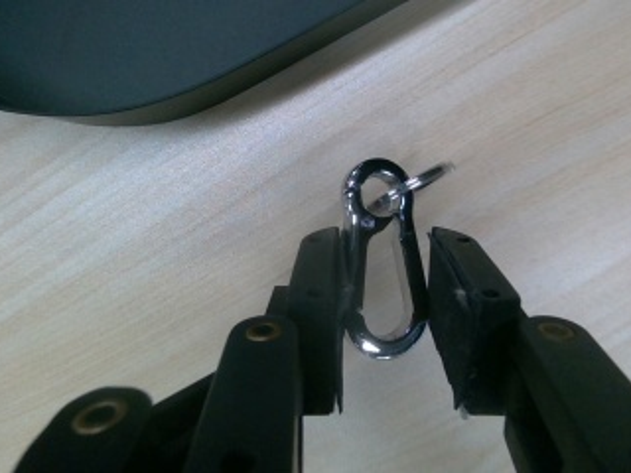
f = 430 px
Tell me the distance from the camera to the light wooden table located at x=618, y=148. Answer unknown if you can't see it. 135 millimeters
